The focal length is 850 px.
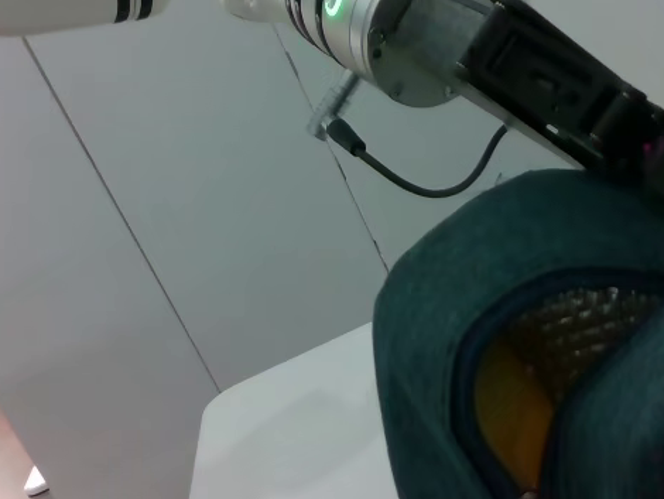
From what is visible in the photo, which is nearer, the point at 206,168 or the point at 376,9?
the point at 376,9

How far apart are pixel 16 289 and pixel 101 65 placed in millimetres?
368

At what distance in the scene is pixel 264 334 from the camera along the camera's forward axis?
56.17 inches

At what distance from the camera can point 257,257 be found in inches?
54.48

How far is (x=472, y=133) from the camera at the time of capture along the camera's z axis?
1293 mm

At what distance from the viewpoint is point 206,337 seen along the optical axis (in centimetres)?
141.4

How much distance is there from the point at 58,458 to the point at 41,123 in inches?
21.54

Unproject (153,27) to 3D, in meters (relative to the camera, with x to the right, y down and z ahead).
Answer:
(-0.259, -0.323, 1.258)

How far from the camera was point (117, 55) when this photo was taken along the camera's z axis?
4.161 ft

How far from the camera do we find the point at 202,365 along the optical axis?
1.426 metres

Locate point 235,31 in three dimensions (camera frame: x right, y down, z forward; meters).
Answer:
(-0.142, -0.322, 1.267)

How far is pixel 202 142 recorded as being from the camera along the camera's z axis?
4.322ft

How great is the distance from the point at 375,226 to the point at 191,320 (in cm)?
33.3

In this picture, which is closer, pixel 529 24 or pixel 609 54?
pixel 529 24

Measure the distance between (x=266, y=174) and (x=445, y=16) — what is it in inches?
40.93

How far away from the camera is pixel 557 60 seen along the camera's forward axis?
277 millimetres

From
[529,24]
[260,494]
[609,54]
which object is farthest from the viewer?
[609,54]
